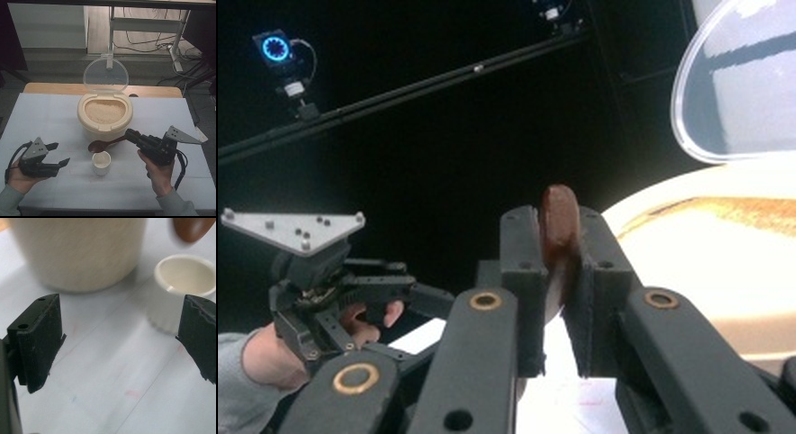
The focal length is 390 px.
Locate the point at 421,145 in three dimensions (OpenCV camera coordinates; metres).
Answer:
(-0.267, -0.222, 1.228)

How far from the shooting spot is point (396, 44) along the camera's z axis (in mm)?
1155

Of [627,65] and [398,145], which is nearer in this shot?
[398,145]

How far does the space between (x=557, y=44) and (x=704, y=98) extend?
121.8 cm

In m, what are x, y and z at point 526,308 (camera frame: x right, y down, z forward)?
(0.004, 0.018, 0.080)

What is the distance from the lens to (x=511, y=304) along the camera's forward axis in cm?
7.1

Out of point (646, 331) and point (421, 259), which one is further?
point (421, 259)

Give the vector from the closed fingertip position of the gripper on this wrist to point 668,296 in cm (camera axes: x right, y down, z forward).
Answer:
(1.9, 0.8, -4.0)

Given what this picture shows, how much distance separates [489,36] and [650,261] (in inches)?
49.07

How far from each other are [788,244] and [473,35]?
1.239 metres

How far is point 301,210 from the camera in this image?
109.9 centimetres

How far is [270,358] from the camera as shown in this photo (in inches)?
13.58

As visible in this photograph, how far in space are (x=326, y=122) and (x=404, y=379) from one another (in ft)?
3.792

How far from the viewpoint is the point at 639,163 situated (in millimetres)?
1617

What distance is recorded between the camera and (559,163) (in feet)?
4.882

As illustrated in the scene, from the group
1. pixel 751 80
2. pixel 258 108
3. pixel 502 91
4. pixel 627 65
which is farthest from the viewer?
pixel 627 65

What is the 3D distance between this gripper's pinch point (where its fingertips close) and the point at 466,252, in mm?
1253

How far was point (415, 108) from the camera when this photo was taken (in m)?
1.206

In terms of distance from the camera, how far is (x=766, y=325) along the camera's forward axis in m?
0.156

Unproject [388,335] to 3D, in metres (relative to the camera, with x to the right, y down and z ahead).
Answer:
(-0.362, 0.363, 1.209)

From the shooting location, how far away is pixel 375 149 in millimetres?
1165

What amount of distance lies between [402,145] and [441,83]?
22.7 cm

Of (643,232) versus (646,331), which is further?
(643,232)

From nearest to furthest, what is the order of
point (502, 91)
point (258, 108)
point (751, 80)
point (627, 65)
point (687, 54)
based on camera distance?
1. point (751, 80)
2. point (687, 54)
3. point (258, 108)
4. point (502, 91)
5. point (627, 65)

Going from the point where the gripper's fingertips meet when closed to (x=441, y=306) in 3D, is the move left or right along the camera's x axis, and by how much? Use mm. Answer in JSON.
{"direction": "left", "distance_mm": 65}

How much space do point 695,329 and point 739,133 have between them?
0.275 meters

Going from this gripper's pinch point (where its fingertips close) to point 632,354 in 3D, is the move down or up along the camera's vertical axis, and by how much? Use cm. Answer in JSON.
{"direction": "down", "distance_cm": 2.0}
